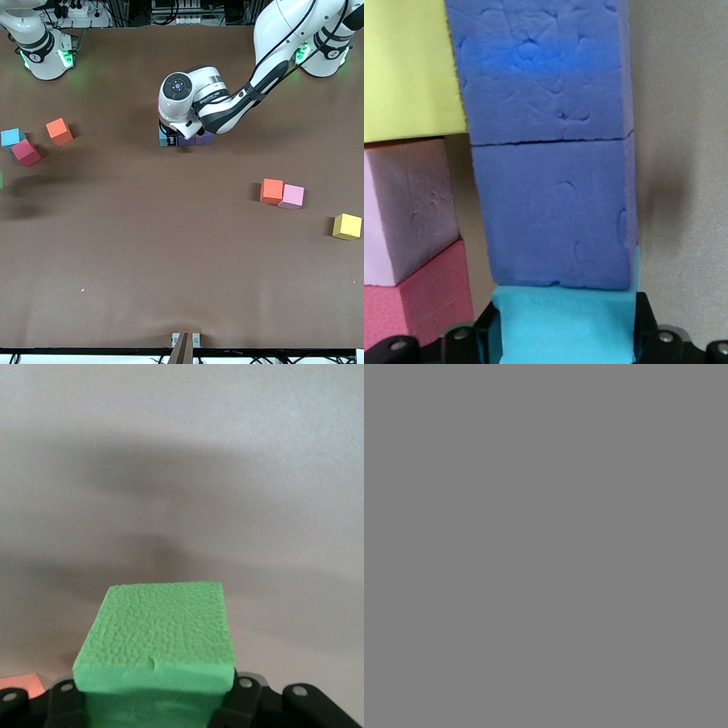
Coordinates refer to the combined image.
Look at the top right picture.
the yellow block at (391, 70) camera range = 11.5 cm.
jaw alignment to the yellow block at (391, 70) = Left: 6.4 cm; up: 11.3 cm.
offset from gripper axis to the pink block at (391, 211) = Left: 7.8 cm; up: 5.9 cm.
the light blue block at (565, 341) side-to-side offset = Left: 0.1 cm.
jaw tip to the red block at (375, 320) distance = 9.3 cm.
